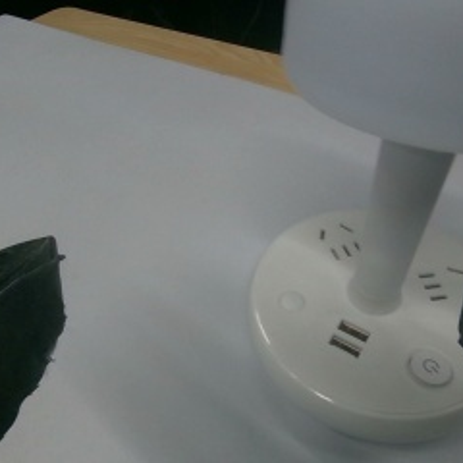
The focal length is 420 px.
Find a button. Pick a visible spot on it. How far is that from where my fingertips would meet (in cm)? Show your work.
Where the fingertips would meet: pixel (250, 255), depth ~ 11.2 cm
Button: pixel (429, 365), depth ~ 17.1 cm
Forward = object depth - fingertip depth = 17.1 - 11.2 = 5.9 cm
Right of the fingertips ~ 7.8 cm
Down from the fingertips ~ 4.9 cm
Distance = sqrt(forward**2 + right**2 + down**2) = sqrt(5.9**2 + 7.8**2 + 4.9**2) = 10.9 cm
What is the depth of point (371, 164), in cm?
30.5
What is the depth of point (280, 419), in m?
0.191
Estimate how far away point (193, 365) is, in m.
0.213
